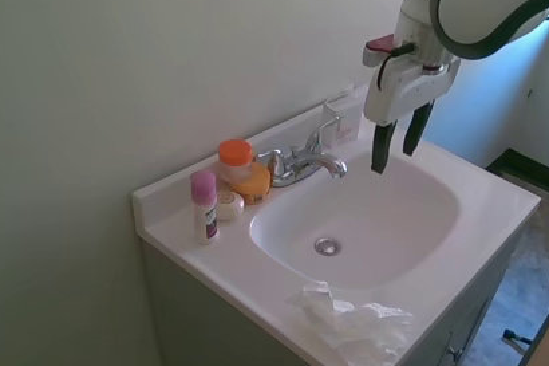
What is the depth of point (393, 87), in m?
0.662
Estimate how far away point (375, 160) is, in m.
0.784
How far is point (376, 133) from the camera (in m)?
0.750
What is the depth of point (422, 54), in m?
0.676
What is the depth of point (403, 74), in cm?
66.5
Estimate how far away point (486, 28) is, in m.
0.536
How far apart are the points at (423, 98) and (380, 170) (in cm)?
12.0
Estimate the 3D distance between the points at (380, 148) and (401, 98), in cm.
8.9
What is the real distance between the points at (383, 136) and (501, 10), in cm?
25.7
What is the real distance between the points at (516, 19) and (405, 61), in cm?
18.2
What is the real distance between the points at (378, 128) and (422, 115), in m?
0.101
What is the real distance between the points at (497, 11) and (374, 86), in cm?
19.0
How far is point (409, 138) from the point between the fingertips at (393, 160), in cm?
4.7
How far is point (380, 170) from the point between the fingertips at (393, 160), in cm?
4.9
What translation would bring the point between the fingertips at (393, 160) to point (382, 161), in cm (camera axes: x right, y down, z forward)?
-2.0, 1.1, -5.1
